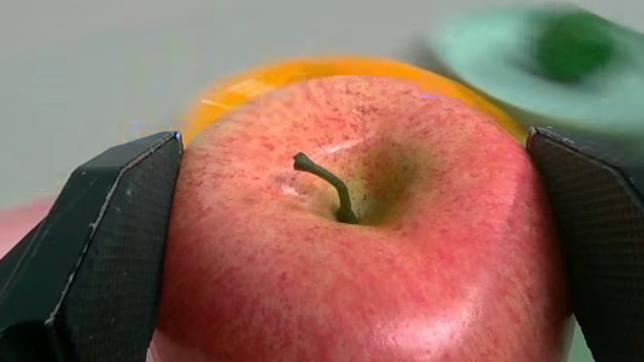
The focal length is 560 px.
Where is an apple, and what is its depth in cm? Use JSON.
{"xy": [414, 321], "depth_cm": 6.8}
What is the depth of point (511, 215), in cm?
8.3
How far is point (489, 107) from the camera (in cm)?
37.5
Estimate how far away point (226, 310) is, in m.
0.073
